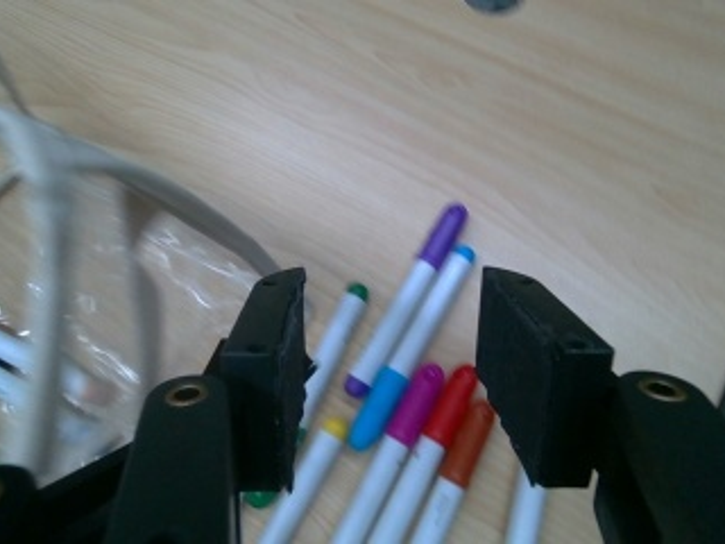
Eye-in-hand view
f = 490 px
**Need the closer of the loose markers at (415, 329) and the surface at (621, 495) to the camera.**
surface at (621, 495)

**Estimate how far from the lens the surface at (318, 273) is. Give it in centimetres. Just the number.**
31.5

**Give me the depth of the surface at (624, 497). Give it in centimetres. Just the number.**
6.6

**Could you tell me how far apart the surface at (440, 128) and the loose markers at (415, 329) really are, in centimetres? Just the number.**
15.1

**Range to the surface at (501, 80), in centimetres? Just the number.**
36.1

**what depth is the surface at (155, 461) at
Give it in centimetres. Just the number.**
5.7

